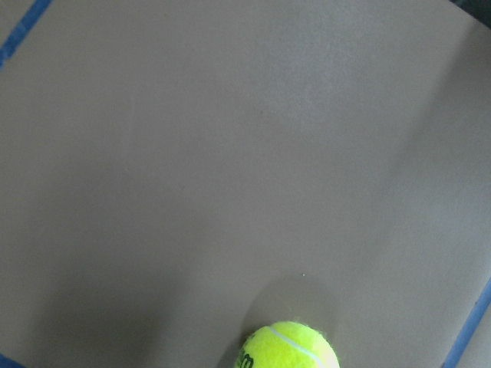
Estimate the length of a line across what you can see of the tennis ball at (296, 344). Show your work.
True span ≈ 5.5 cm
Endpoints: (244, 344), (329, 344)
Span in the image = 329 - 244 = 85 px
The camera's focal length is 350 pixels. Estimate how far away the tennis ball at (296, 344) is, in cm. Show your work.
Depth = focal length * true span / span in the image = 350 * 5.5 / 85 = 22.6 cm
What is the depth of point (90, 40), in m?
0.258
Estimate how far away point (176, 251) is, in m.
0.260
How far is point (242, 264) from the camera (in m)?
0.264
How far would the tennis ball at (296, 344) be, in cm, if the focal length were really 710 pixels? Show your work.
Depth = focal length * true span / span in the image = 710 * 5.5 / 85 = 45.9 cm
